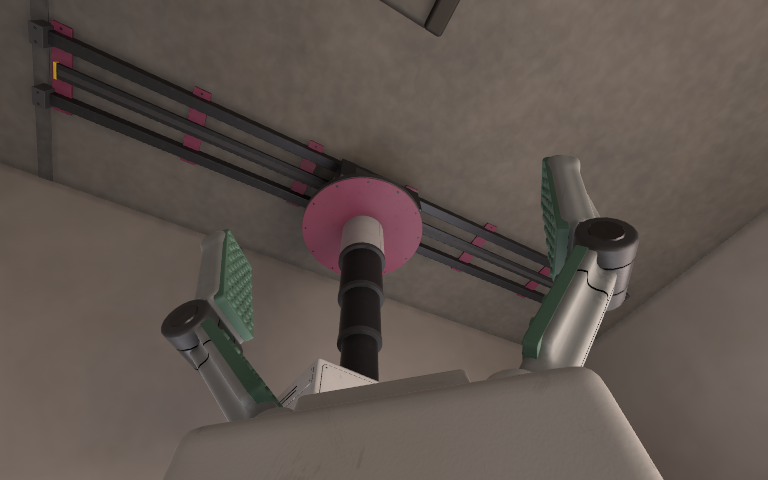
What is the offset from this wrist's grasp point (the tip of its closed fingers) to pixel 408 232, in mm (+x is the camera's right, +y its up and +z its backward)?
(97, 19, -1207)

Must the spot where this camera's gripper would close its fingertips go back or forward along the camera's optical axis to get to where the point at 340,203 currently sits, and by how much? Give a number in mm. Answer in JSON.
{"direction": "forward", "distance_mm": 1121}

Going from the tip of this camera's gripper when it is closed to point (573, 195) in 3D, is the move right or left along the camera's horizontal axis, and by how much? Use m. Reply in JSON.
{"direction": "right", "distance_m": 0.064}

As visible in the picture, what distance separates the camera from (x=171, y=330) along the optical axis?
0.108m

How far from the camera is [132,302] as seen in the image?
1237 millimetres

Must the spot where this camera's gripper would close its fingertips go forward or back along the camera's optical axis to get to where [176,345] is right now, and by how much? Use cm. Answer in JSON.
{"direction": "back", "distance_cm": 4.9}

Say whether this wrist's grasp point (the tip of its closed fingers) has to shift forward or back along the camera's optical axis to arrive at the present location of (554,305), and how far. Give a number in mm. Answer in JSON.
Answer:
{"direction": "back", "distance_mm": 74}

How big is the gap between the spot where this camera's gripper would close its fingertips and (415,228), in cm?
120.4

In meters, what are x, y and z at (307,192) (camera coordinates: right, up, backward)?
(-0.340, 0.211, -1.536)

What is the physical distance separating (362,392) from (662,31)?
5.568 ft

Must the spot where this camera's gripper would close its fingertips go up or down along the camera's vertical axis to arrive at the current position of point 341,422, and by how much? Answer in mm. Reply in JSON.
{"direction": "down", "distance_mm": 41}

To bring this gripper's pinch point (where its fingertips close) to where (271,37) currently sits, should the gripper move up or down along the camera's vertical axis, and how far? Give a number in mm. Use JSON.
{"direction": "up", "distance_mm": 685}

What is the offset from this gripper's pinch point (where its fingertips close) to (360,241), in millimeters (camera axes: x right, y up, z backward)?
(-80, -16, -1018)

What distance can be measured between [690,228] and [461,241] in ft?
3.785

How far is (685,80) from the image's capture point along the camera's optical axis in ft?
4.318

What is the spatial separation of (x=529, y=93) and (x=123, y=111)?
1.548m

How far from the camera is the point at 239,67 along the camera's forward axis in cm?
123.8

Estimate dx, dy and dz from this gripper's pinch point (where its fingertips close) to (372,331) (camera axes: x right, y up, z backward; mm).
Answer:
(-30, -249, -743)

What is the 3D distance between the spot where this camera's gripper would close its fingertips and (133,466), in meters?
1.174

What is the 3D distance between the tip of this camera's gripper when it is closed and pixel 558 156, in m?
0.076
